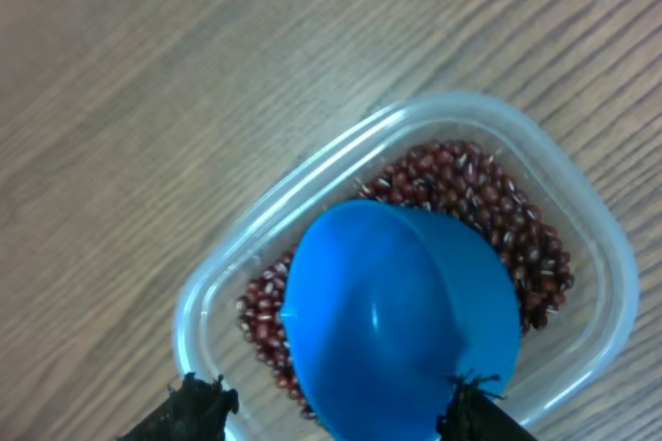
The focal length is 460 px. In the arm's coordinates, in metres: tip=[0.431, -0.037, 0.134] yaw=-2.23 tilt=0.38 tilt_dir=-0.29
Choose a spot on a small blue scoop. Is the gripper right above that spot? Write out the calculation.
Small blue scoop: pixel (401, 311)
Where the gripper would land: (373, 304)
Gap right in the picture ≈ 0.012 m
Gap up in the picture ≈ -0.001 m
Picture right, in the arm's axes = (cos(yaw), sin(yaw)) = (cos(-2.23), sin(-2.23)) = (-0.612, -0.790)
Picture up, in the arm's axes = (-sin(yaw), cos(yaw)) = (0.790, -0.612)
Move = gap right · picture right + gap up · picture up = 0.012 · (-0.612, -0.790) + (-0.001) · (0.790, -0.612) = (-0.008, -0.009) m
New position = tip + move = (0.431, -0.037) + (-0.008, -0.009) = (0.423, -0.046) m
Distance to move = √((-0.008)² + (-0.009)²) = 0.012 m
Lined up (within 0.02 m)? 0.012 < 0.02, so yes
